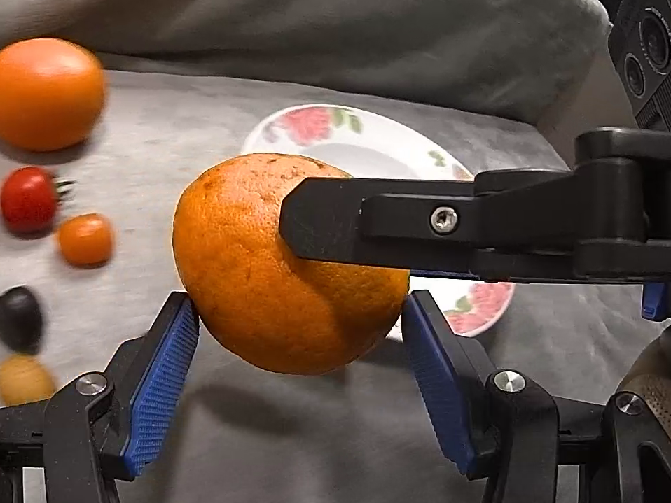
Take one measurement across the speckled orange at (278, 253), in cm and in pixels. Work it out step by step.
Actual size: about 6.5 cm
Endpoints: (223, 161), (346, 365)
Apparent size = sqrt((346 - 223)^2 + (365 - 161)^2) = 238 px
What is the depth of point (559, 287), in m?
0.29
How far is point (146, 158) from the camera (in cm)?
24.5
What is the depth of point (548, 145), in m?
0.48
